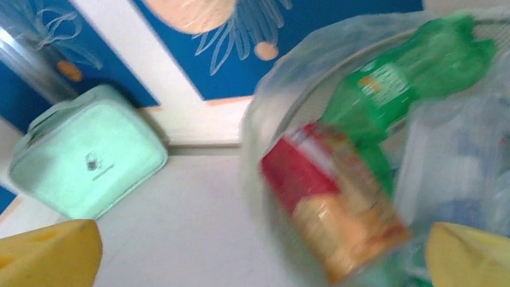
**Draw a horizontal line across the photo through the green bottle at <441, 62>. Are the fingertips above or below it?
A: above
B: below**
B

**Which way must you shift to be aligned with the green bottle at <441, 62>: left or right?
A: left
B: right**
B

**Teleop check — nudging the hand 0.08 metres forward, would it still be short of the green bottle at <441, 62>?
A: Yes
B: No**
A

